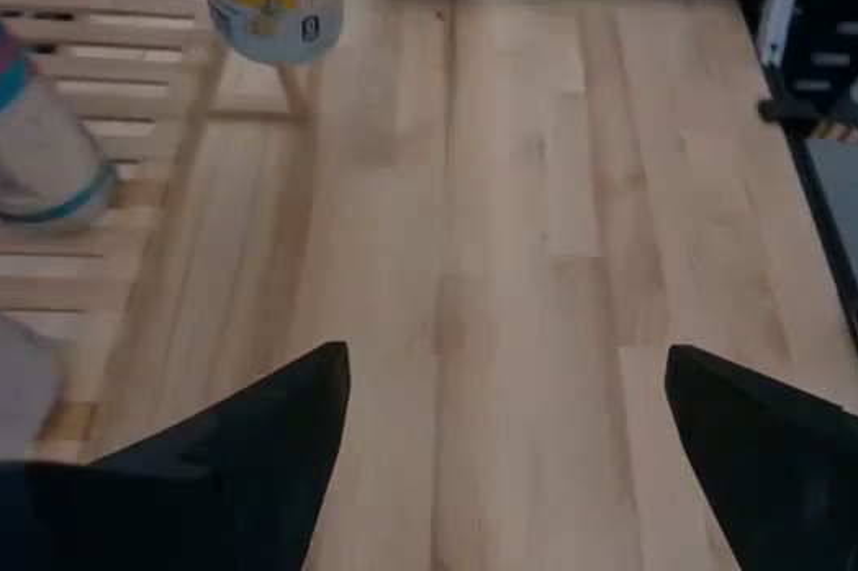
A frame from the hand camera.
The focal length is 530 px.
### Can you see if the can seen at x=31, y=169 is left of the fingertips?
yes

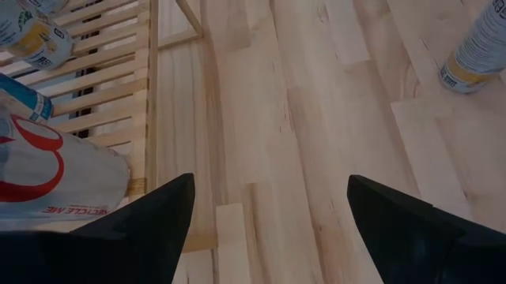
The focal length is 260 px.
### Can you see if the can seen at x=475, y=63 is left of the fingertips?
no

